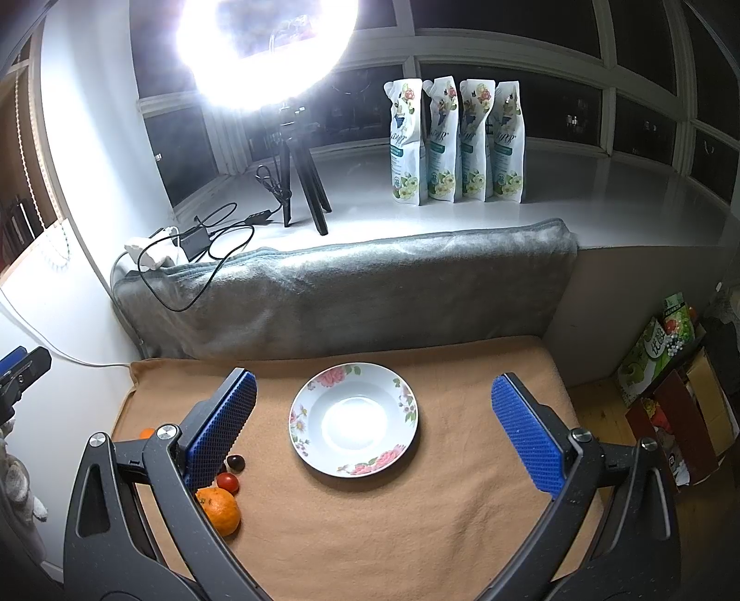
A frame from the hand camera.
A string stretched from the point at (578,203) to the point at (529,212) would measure 15.1 cm.
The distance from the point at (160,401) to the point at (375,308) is 47.2 cm.
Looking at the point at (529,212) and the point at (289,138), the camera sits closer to the point at (289,138).
